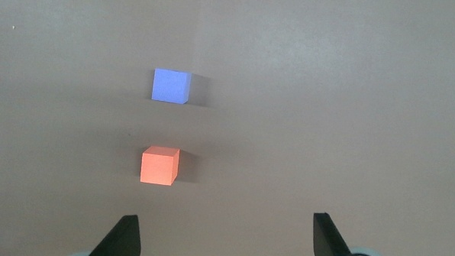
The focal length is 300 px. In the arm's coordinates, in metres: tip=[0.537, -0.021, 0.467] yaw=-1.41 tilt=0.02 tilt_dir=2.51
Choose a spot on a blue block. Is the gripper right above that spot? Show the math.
Blue block: at (172, 83)
Where the gripper would land: (241, 111)
Offset right in the image ≈ -0.129 m
Offset up in the image ≈ 0.062 m
Image right, in the arm's axes = (cos(yaw), sin(yaw)) = (cos(-1.41), sin(-1.41)) = (0.160, -0.987)
Image up, in the arm's axes = (-sin(yaw), cos(yaw)) = (0.987, 0.160)
Move = offset right × image right + offset up × image up = -0.129 × (0.160, -0.987) + 0.062 × (0.987, 0.160) = (0.041, 0.137) m
Goal = tip + move = (0.537, -0.021) + (0.041, 0.137) = (0.578, 0.116) m
Length of the move = √(0.041² + 0.137²) = 0.143 m
Lined up (within 0.02 m)? 0.143 ≥ 0.02, so no
